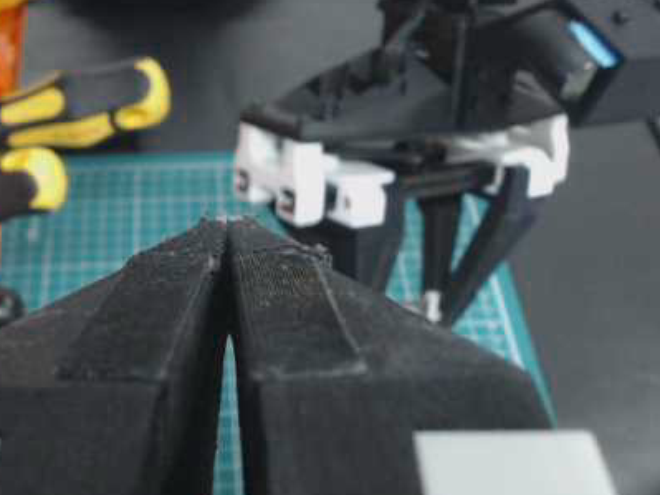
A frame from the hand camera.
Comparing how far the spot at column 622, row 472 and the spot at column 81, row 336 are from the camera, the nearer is the spot at column 81, row 336.
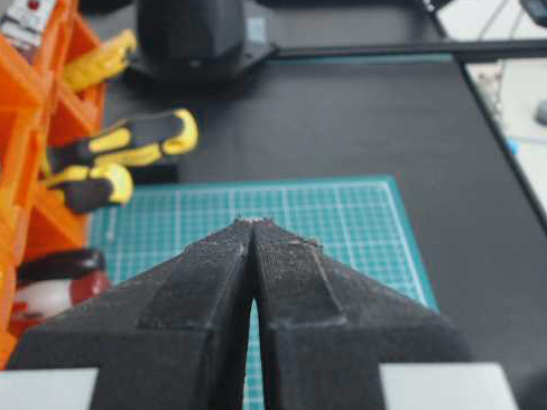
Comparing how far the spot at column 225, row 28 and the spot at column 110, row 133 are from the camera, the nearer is the spot at column 110, row 133.
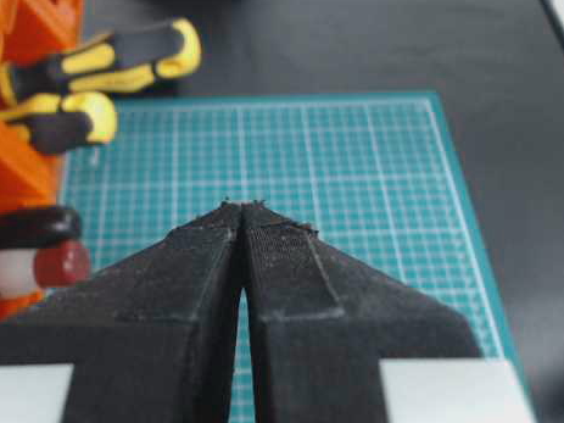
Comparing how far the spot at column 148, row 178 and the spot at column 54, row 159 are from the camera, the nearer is the spot at column 54, row 159.
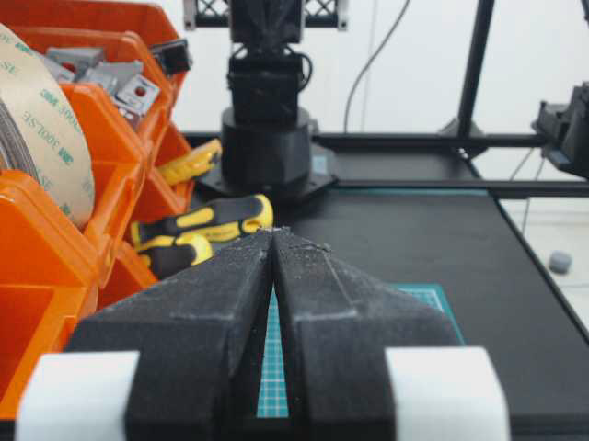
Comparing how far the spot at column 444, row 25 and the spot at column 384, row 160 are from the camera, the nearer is the spot at column 384, row 160.
